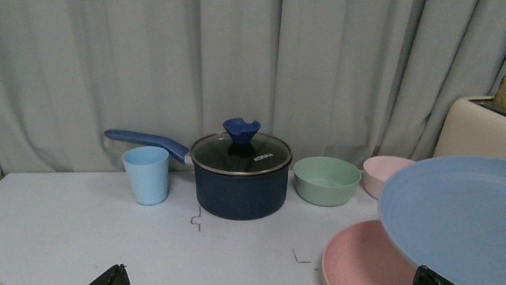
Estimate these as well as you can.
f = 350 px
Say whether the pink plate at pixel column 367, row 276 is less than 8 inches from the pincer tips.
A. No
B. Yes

A

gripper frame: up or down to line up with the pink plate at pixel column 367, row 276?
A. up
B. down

B

